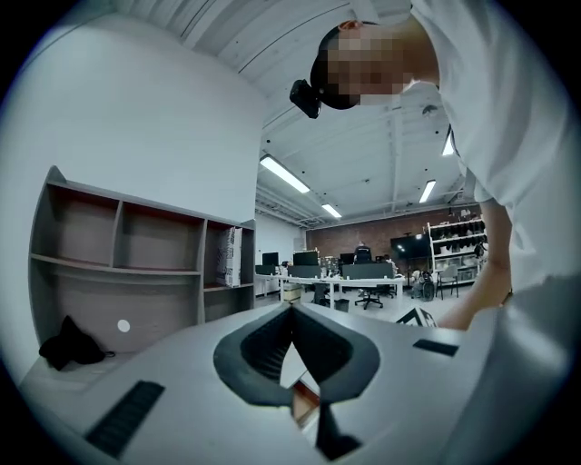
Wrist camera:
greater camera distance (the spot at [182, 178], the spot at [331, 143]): The spot at [331, 143]
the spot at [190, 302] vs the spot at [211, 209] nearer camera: The spot at [190, 302]
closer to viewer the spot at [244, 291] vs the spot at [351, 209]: The spot at [244, 291]
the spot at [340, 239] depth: 500.0 cm
